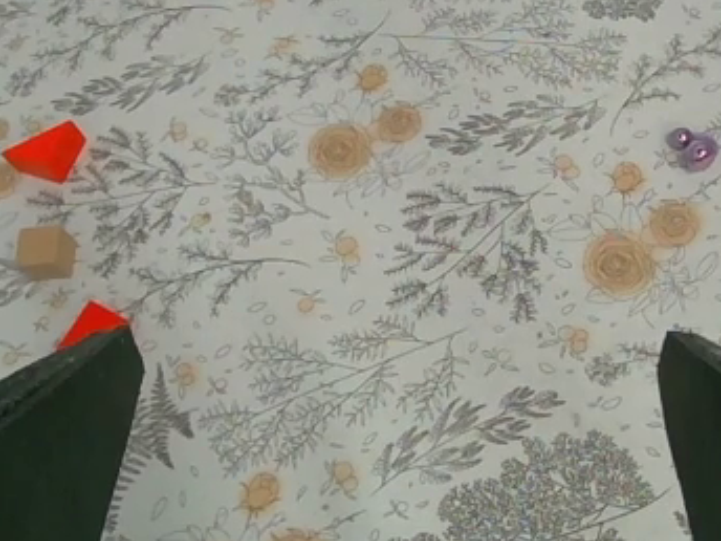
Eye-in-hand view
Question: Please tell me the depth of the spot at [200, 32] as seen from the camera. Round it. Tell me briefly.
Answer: Somewhere near 61 cm.

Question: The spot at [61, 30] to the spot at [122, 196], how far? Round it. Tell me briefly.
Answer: Around 15 cm, point to point.

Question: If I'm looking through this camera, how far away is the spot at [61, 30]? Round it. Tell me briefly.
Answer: Looks like 63 cm.

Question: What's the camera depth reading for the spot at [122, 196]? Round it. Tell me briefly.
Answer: Somewhere near 57 cm.

